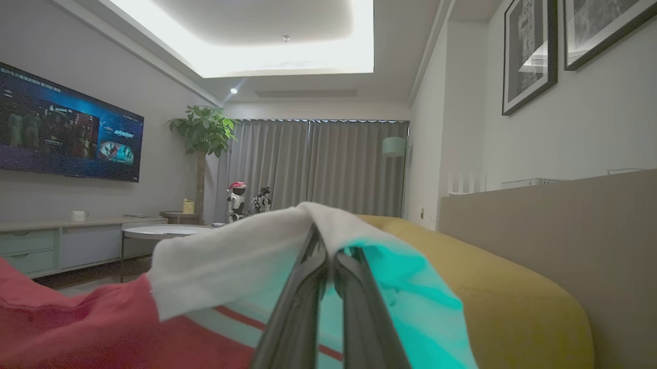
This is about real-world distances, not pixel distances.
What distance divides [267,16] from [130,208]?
242.9 centimetres

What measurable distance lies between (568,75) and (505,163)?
1.817 ft

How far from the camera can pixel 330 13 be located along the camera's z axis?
225.8 cm

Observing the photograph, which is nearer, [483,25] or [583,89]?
[583,89]

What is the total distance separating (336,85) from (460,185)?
2.386 metres

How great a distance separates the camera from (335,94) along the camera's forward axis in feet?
12.186

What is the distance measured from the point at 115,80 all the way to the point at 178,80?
2.913 ft

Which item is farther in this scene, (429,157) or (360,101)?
(360,101)

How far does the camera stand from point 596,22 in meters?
0.766

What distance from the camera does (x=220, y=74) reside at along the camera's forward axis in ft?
10.645

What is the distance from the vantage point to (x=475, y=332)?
0.466 meters

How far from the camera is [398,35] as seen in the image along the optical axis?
2.341 m

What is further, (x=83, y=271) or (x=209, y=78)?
(x=209, y=78)

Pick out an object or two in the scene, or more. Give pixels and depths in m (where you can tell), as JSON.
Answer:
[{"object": "TV cabinet", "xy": [62, 241], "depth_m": 1.814}, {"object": "round table", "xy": [159, 231], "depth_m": 2.097}, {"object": "garment", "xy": [231, 261]}]

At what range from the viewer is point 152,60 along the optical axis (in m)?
2.799

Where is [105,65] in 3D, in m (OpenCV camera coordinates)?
(-2.140, -1.347, 2.326)

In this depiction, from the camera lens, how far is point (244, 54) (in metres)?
3.047

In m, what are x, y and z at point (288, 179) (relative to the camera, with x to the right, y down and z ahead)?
(-0.652, -0.419, 4.057)
